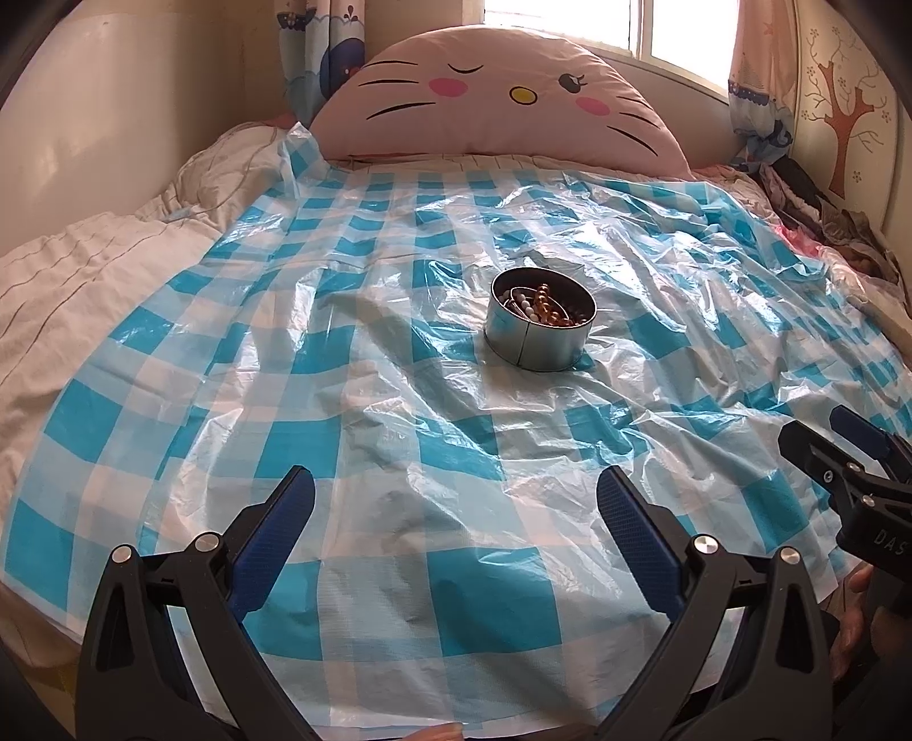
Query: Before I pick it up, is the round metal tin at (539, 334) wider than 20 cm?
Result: no
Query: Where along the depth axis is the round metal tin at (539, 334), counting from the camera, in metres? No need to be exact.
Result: 0.28 m, roughly.
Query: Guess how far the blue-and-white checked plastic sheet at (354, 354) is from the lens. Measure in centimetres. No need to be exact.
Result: Depth: 29 cm.
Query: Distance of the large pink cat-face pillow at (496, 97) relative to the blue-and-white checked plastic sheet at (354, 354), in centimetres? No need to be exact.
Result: Roughly 84 cm.
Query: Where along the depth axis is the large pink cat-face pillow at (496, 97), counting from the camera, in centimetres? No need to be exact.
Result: About 71 cm from the camera.
